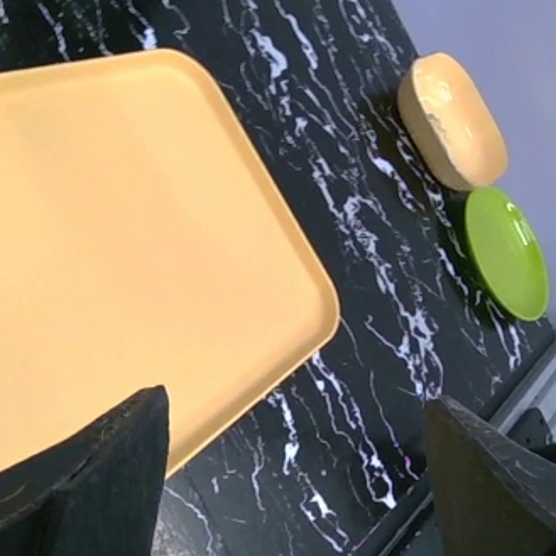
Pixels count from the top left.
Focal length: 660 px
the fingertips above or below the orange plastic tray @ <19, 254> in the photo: below
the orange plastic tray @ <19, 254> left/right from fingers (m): left by 0.142
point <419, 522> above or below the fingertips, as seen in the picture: below
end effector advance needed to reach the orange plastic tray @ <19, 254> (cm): 15.4
